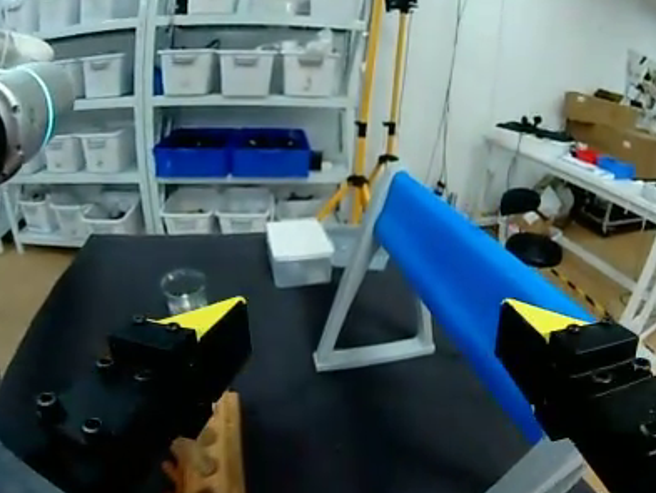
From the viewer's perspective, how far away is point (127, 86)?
63.10 inches

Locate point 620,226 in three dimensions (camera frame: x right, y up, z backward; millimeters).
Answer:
(2783, 51, -2544)

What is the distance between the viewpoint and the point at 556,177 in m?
2.63

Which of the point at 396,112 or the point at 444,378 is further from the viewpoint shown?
the point at 396,112

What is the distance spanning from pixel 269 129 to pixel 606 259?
2.67 metres

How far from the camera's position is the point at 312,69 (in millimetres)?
1576

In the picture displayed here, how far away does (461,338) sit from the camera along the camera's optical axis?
0.673 ft

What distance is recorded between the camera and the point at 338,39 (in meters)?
1.90

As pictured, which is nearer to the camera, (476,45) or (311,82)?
(311,82)

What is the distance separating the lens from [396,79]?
1.82 metres

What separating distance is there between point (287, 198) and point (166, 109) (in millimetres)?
1003

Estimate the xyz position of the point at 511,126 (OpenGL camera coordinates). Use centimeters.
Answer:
(121.5, 77.0, -200.8)

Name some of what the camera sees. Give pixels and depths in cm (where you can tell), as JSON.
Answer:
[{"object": "beaker", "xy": [182, 283]}, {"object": "blue bar", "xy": [451, 273], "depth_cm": 22.6}, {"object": "rack", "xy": [221, 490]}]

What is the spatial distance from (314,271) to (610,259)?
2.62 metres

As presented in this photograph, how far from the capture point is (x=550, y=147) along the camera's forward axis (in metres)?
1.77

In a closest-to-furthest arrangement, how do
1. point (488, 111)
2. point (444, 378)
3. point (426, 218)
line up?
point (426, 218), point (444, 378), point (488, 111)

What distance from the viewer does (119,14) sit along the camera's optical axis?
53.36 inches

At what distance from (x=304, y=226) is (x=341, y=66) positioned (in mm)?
1733
